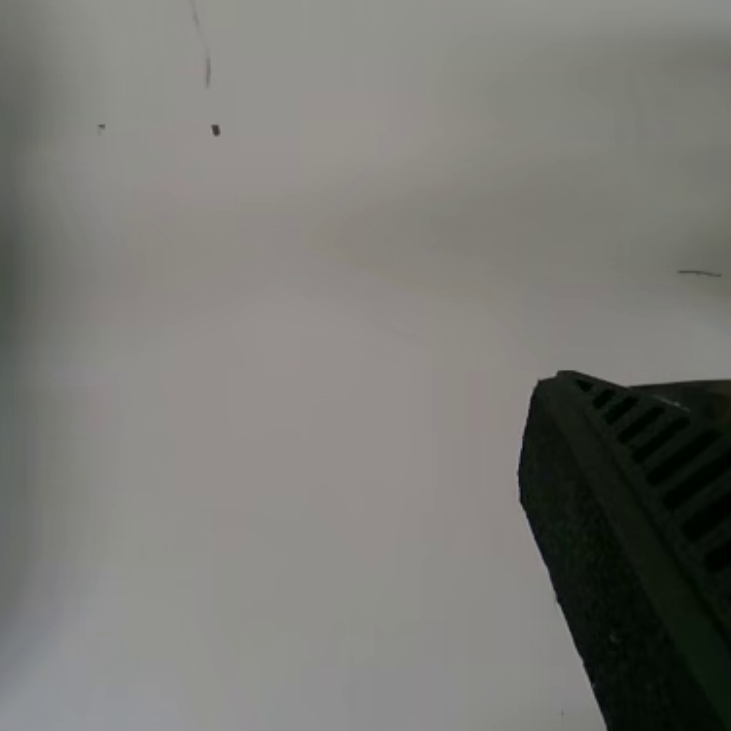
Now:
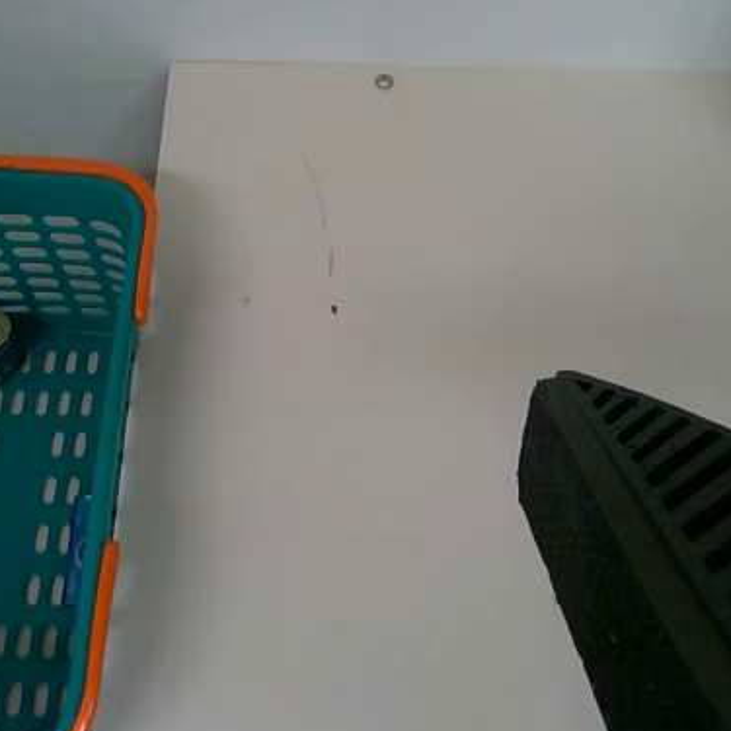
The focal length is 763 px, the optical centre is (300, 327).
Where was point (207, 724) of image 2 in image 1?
[90, 657]
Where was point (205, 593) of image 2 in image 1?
[75, 500]
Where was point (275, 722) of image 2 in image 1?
[176, 645]
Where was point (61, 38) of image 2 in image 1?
out of view
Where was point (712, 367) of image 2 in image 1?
[680, 171]
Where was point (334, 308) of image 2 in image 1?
[213, 138]
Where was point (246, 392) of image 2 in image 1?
[109, 244]
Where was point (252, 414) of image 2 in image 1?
[118, 271]
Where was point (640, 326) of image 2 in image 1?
[594, 127]
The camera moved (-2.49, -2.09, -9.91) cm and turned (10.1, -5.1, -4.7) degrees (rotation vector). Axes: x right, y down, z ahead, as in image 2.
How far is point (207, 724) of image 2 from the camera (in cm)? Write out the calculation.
Same point in image 1: (90, 657)
Lens distortion: small
With the camera's turn undone = (90, 657) rotated by (-10.1, 5.1, 4.7) degrees = (111, 804)
Disparity in x = 111 − 207 = -96 px
Pixels from centre = 111 − 300 = -189 px
Depth = (focal length × move right − pixels from centre × move ahead) / disparity = (763 × (-2.49) − (-189) × (-9.91)) / (-96) = (-1899.87 − 1872.99) / (-96) = -3772.86 / (-96) = 39.3 cm
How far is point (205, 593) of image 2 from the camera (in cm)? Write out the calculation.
Same point in image 1: (75, 500)
Lens distortion: small
With the camera's turn undone = (75, 500) rotated by (-10.1, 5.1, 4.7) degrees = (118, 625)
Disparity in x = 118 − 205 = -87 px
Pixels from centre = 118 − 300 = -182 px
Depth = (focal length × move right − pixels from centre × move ahead) / disparity = (763 × (-2.49) − (-182) × (-9.91)) / (-87) = (-1899.87 − 1803.62) / (-87) = -3703.49 / (-87) = 42.6 cm
